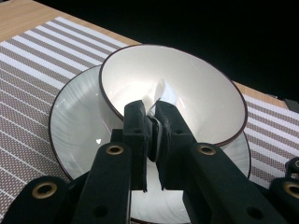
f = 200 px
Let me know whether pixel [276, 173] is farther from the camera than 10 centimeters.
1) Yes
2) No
1)

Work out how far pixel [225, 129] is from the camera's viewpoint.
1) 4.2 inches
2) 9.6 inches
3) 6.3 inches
3)

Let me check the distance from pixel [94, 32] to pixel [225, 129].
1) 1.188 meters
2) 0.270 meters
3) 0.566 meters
2)

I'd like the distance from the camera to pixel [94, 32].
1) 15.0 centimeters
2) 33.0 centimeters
2)

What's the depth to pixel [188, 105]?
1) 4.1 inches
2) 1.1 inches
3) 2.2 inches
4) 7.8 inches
4)

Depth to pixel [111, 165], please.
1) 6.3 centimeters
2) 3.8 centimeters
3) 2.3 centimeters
1)

